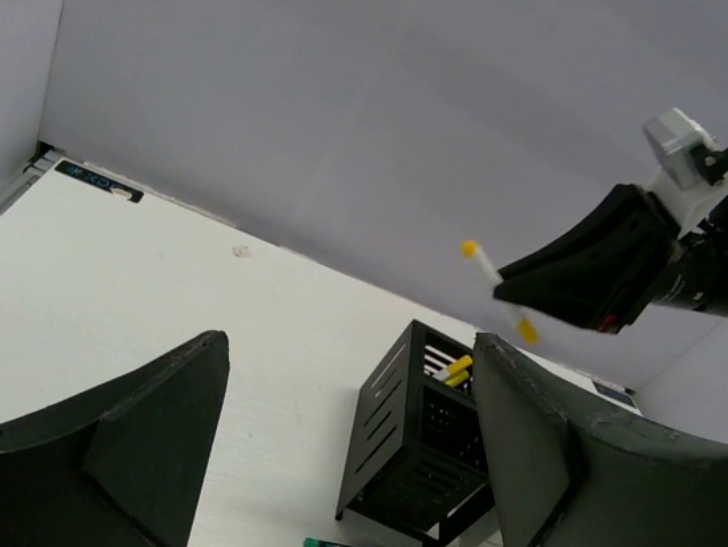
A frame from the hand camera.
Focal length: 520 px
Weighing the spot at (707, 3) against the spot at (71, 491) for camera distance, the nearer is the spot at (71, 491).
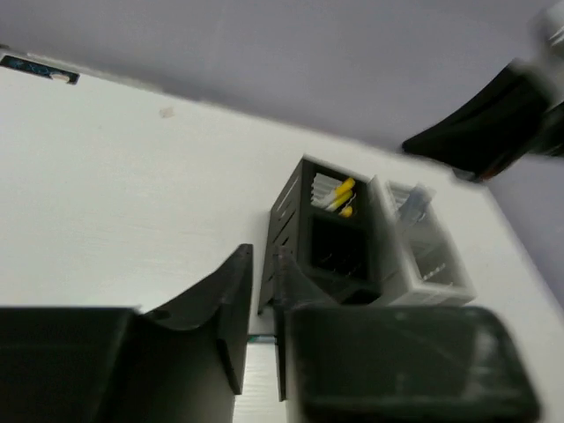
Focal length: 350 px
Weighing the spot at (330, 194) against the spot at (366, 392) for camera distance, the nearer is the spot at (366, 392).
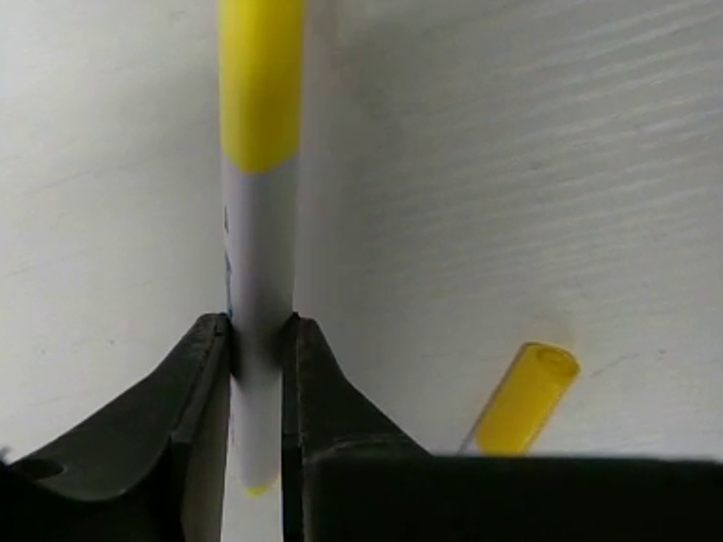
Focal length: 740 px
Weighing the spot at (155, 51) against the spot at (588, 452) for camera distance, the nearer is the spot at (155, 51).
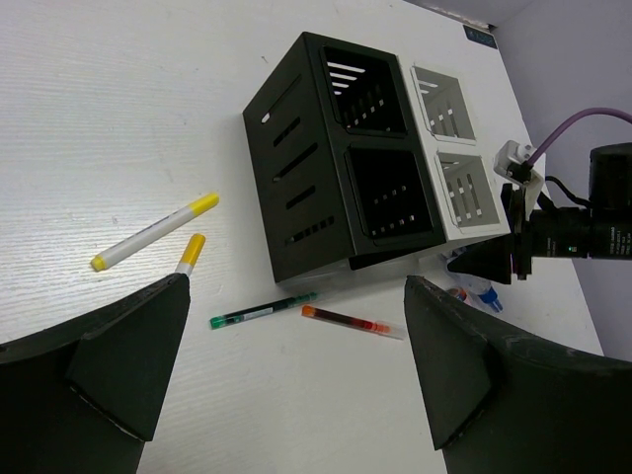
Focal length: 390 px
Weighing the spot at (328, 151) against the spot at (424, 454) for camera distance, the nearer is the spot at (328, 151).
